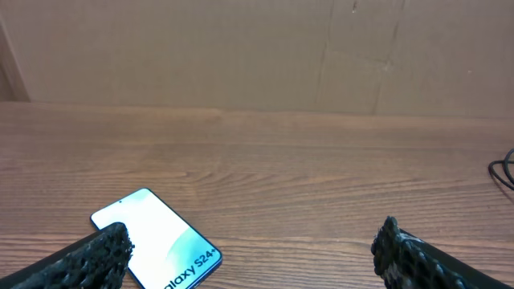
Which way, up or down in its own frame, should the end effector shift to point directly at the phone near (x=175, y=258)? Down
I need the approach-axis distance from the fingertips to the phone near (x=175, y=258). 11.3 centimetres
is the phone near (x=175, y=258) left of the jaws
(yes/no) Yes
